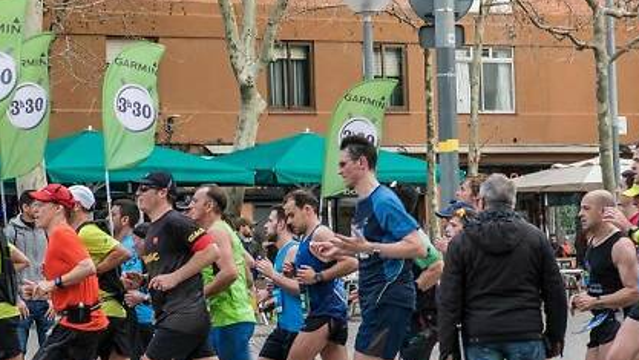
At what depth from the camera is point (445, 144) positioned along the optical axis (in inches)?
572

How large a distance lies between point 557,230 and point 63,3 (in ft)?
40.1

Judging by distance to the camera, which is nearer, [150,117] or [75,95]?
[150,117]

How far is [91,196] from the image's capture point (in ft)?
37.9

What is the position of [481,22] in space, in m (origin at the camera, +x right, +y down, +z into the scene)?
(2.91, -2.83, 30.77)

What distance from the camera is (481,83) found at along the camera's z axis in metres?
35.2

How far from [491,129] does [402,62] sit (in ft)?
8.41

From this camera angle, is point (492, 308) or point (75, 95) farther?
point (75, 95)

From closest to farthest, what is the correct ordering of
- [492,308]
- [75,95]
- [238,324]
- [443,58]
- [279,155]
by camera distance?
1. [492,308]
2. [238,324]
3. [443,58]
4. [279,155]
5. [75,95]

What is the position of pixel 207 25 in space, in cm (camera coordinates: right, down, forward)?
(-211, -292, 3210)

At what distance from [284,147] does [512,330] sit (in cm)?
1467

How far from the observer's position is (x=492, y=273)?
28.4 feet

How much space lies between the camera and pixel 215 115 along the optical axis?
106 feet

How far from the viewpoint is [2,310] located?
39.5 feet

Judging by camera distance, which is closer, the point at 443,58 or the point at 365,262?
the point at 365,262

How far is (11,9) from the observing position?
14.4m

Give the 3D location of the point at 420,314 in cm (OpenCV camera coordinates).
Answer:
(76, 102, 1287)

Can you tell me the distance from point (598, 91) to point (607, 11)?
53.0 inches

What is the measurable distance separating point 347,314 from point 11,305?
8.50 feet

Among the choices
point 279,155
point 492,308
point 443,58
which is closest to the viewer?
point 492,308

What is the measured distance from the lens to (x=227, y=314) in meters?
10.8

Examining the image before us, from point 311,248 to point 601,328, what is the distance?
197cm

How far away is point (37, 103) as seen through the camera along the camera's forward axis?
15779 mm
